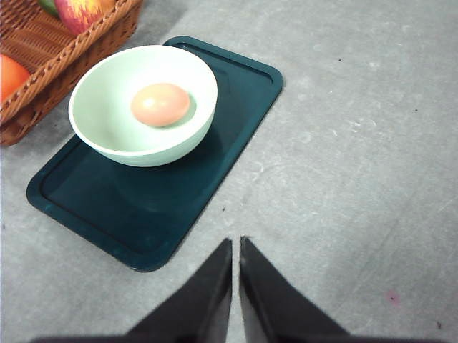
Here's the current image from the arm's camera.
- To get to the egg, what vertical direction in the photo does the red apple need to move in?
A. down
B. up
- A.
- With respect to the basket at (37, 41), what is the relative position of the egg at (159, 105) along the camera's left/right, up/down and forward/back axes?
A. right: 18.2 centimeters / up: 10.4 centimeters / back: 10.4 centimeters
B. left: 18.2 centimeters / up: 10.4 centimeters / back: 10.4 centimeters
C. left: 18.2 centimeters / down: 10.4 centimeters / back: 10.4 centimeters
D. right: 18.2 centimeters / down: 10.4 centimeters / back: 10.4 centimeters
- D.
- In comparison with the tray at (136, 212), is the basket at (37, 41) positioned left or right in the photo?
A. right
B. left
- B.
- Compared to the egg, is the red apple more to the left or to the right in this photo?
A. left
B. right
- A.
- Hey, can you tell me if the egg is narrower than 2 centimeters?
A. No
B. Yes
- A.
